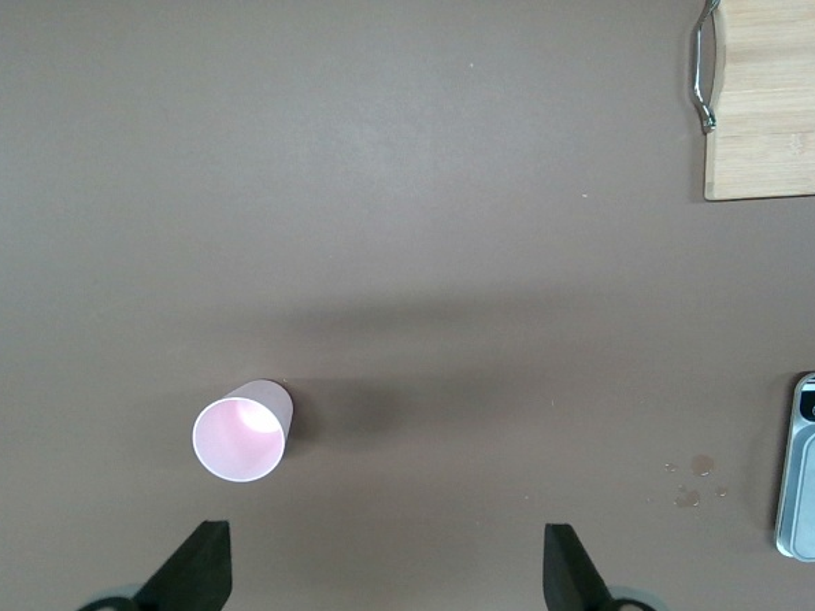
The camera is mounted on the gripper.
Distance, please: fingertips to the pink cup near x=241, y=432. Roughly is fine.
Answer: approx. 37cm
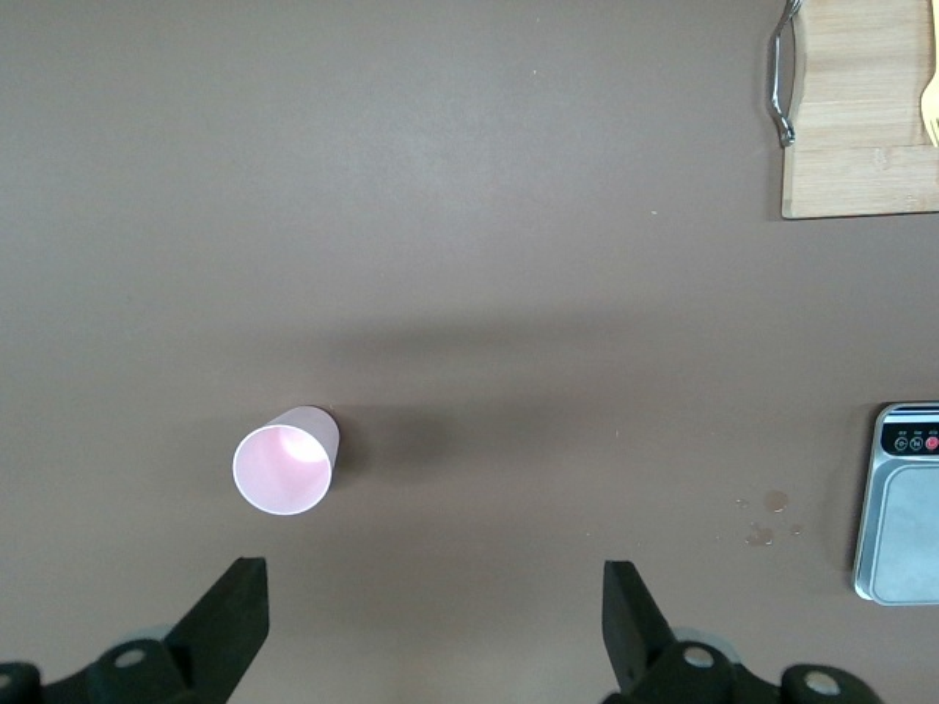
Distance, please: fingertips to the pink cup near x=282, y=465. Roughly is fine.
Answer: approx. 37cm
